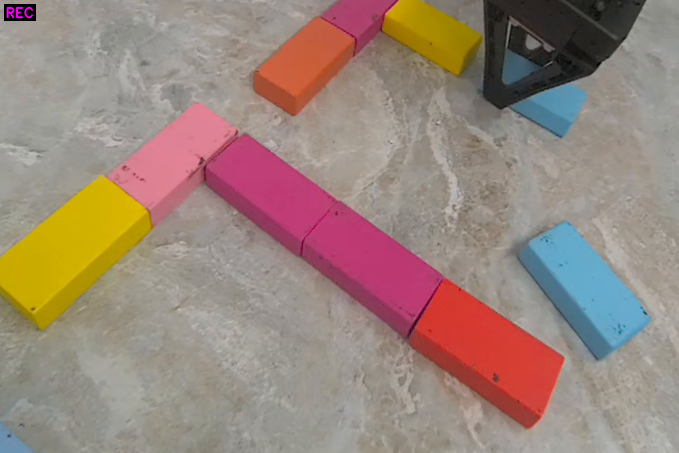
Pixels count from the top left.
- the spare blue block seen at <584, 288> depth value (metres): 0.293
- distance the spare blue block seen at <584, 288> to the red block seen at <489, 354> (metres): 0.060
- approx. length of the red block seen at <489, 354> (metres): 0.060
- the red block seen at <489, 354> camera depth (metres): 0.265
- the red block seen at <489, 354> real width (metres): 0.031
